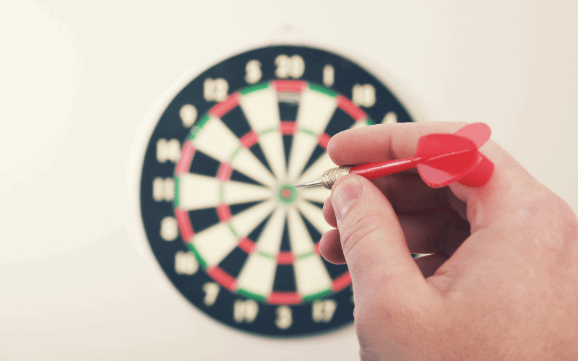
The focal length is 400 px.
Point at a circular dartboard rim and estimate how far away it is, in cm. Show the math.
Pixel: (146, 141)
Endpoints: (165, 279), (269, 45)
Size in the image = √((269 − 165)² + (279 − 45)²) = 256 px
Physical size ≈ 39.5 cm
Depth = focal length × physical size / size in the image = 400 × 39.5 / 256 = 61.7 cm
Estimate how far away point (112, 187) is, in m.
0.625
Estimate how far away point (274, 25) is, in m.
0.629
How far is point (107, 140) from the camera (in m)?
0.621
